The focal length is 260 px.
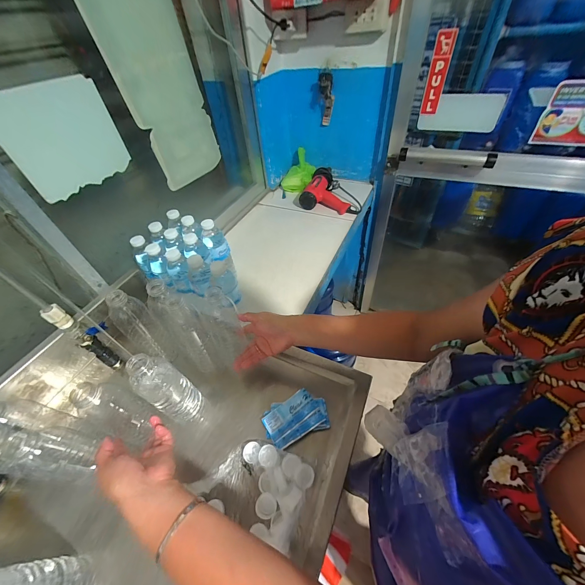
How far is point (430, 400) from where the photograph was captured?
0.261 meters

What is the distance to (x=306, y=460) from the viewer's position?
43.4 centimetres

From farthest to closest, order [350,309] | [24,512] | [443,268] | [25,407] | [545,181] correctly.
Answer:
[443,268], [350,309], [545,181], [25,407], [24,512]

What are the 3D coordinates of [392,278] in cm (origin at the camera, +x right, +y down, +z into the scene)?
(72.1, -10.4, 185.7)

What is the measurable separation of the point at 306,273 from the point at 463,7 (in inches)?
58.98

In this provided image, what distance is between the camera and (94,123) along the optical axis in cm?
52.3

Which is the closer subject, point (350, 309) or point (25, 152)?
point (25, 152)

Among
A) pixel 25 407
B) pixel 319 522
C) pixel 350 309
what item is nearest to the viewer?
pixel 319 522

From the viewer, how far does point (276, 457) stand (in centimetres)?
42.8

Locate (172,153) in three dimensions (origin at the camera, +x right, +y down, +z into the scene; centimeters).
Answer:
(-33.0, -38.2, 70.7)

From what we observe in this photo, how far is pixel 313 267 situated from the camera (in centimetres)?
106.3

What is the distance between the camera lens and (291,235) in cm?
103.8

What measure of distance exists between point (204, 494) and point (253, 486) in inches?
3.06

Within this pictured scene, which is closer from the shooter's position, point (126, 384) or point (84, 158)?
point (84, 158)

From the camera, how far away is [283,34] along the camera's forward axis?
0.840m

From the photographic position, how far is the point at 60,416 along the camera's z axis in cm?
52.2

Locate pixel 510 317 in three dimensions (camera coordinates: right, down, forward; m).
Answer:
(0.204, 0.024, 0.240)

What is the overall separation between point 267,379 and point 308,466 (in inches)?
7.61

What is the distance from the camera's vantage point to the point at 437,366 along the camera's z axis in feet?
0.935

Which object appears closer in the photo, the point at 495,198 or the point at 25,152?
the point at 25,152

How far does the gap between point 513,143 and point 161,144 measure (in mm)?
1802

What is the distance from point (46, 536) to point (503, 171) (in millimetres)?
1458

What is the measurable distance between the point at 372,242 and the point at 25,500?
1.500m
